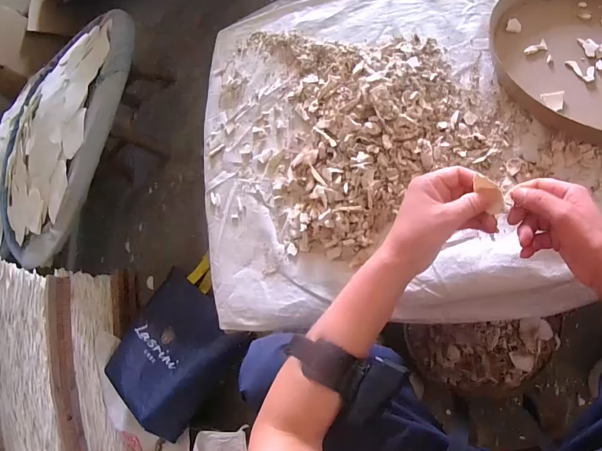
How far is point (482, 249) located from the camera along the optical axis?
40.9cm

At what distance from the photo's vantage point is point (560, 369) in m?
0.563

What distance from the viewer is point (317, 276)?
0.509m

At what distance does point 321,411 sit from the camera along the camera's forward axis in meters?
0.309

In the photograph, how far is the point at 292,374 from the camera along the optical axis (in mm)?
318

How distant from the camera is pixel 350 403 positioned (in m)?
0.309

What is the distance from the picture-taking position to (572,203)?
253mm

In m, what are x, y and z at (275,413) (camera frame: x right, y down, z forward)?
(-0.032, 0.165, 0.312)

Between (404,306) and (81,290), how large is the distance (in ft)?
3.363

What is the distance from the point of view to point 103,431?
0.960 meters

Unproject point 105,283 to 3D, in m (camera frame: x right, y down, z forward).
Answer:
(-0.650, 0.157, 1.115)

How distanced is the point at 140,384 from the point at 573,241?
0.911m

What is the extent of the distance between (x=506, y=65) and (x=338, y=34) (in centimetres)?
28.6

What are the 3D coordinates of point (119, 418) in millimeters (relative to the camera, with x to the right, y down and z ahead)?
(-630, 563, 1012)

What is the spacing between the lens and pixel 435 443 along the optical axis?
14.49 inches
